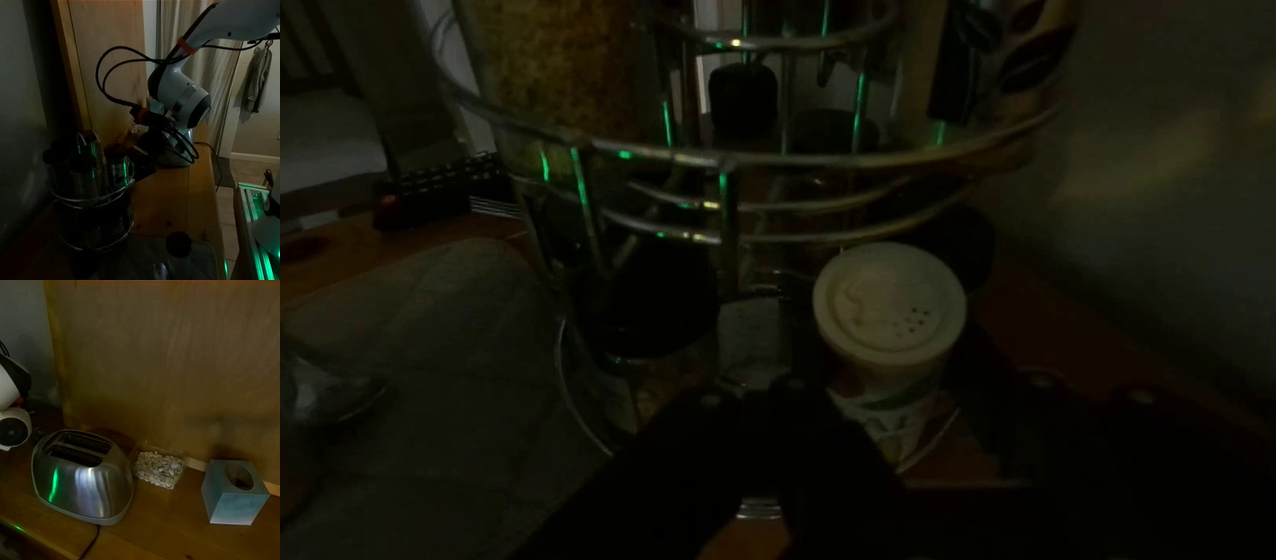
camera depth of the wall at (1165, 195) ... 29 cm
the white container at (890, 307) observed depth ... 15 cm
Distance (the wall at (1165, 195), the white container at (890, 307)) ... 22 cm
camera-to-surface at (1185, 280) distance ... 30 cm
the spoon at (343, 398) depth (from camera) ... 24 cm
